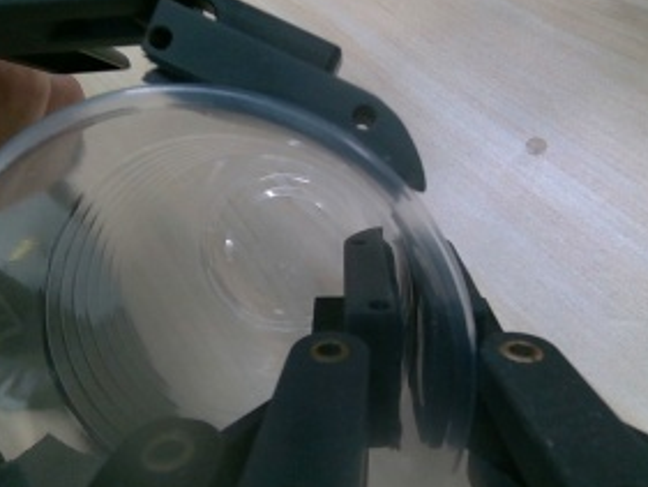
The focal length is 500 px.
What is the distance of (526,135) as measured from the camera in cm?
15.7

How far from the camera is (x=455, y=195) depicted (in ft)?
0.531

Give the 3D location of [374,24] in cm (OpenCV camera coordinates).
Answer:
(2.1, -9.1, 20.6)

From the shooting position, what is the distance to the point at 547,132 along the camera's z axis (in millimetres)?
154

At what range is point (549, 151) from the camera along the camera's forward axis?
15.1 centimetres

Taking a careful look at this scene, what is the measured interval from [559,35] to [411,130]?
0.190ft

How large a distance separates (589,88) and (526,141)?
25 millimetres

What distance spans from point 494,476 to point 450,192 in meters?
0.107

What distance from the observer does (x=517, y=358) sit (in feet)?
0.229

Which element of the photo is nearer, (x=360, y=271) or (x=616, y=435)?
(x=616, y=435)

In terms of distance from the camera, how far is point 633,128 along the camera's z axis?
0.465 feet

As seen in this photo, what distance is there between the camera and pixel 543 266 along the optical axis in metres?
0.141

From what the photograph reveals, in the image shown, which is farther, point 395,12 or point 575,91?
point 395,12

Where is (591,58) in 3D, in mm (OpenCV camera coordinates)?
(86, -59, 155)

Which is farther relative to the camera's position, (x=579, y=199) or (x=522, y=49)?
(x=522, y=49)

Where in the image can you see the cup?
(185,298)

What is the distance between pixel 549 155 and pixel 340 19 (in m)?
0.115

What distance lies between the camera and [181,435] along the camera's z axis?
5.9cm
